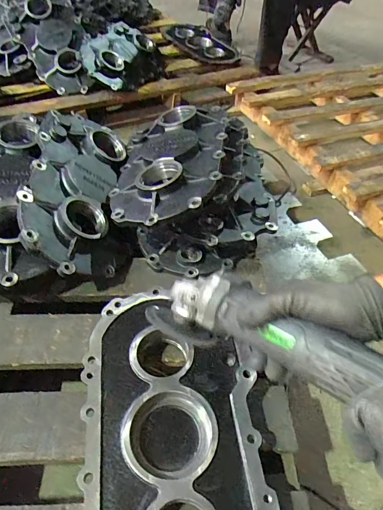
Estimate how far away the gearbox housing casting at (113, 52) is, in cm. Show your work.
Edges: (136, 28), (95, 79)
Actual size: about 22.6 cm
Size in the image = sqrt((136 - 95)^2 + (79 - 28)^2) = 65 px
Focal length: about 370 px
Distance from the camera = focal length * actual size / size in the image = 370 * 22.6 / 65 = 128.6 cm
